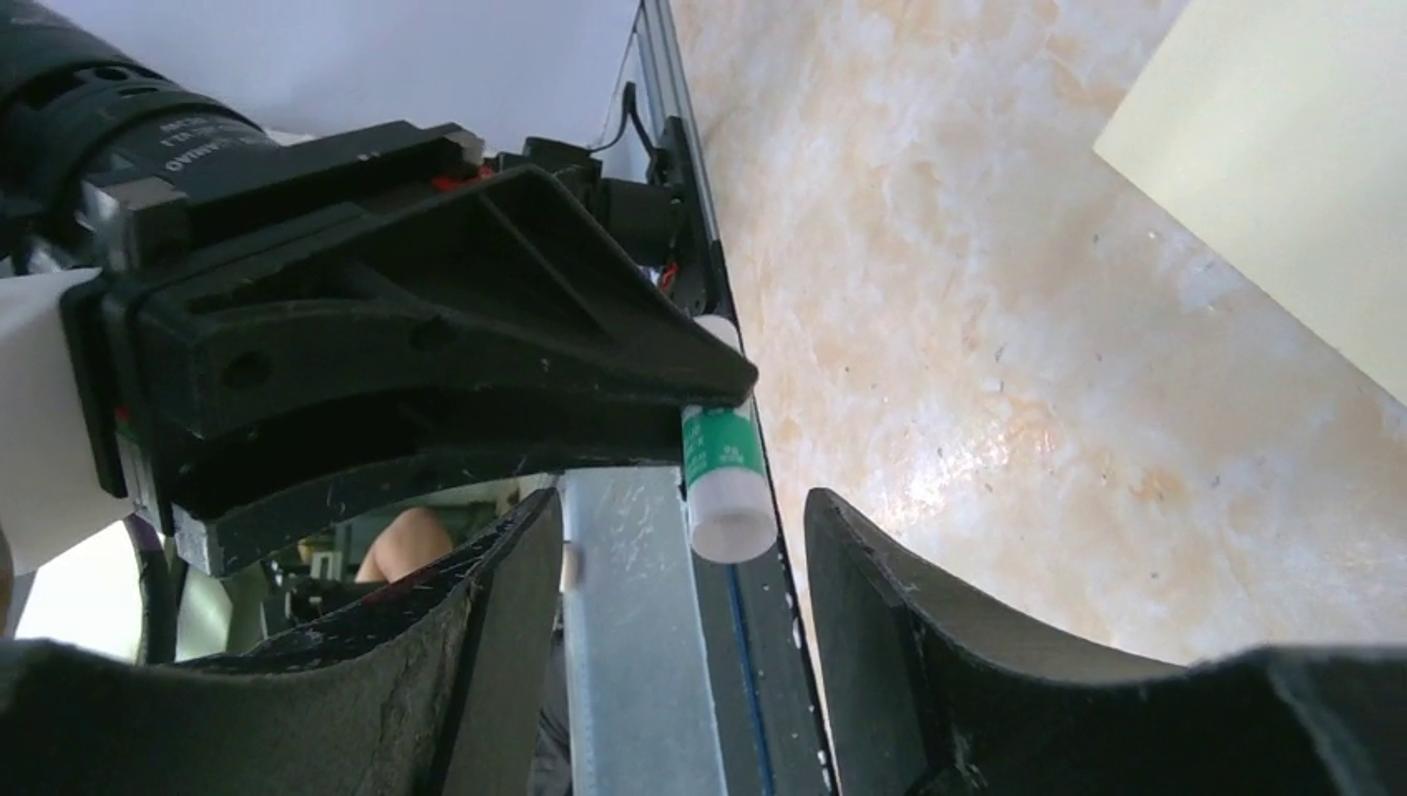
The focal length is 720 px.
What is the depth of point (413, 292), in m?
0.151
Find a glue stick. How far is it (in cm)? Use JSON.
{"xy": [725, 471], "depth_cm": 16.2}
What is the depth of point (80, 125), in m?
0.144
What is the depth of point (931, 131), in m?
0.290
